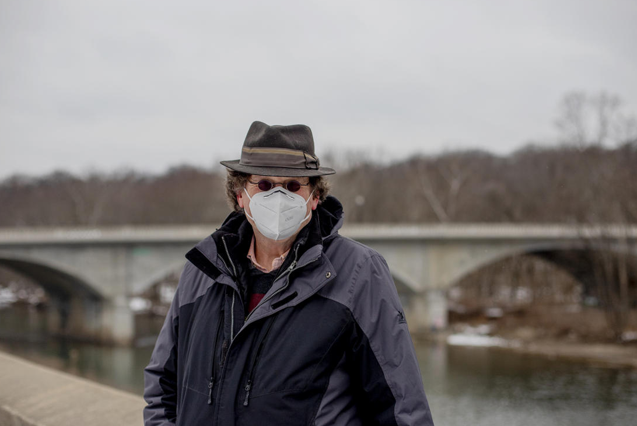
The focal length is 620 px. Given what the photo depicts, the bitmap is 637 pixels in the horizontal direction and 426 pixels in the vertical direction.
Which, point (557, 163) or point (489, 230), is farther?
point (557, 163)

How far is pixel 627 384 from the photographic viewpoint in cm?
1890

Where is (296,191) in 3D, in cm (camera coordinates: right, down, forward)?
(-7, -7, 208)

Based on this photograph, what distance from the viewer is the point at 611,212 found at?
27.7 meters

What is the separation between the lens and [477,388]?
1872 cm

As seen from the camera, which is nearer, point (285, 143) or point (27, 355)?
point (285, 143)

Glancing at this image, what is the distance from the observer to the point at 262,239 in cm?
210

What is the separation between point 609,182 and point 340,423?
28.4m

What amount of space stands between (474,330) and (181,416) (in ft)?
94.8

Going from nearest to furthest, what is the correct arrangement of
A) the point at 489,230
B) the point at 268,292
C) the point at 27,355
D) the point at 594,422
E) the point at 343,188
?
the point at 268,292 → the point at 594,422 → the point at 27,355 → the point at 489,230 → the point at 343,188

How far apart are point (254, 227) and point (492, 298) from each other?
37.4 m

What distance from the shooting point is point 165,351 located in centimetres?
208

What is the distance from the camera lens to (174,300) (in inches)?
81.9

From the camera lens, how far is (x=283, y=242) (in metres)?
2.09

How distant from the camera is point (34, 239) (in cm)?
2660

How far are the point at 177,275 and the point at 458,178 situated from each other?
67.0 ft

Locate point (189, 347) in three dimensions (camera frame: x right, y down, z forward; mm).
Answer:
(-405, 421, 1956)

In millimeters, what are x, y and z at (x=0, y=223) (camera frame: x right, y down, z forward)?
(-13049, 420, 25701)

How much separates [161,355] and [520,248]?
30.6 m

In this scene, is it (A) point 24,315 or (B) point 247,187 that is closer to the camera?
(B) point 247,187

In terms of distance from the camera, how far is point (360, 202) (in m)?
37.6

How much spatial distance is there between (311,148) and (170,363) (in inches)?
33.5

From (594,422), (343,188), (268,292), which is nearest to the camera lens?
(268,292)
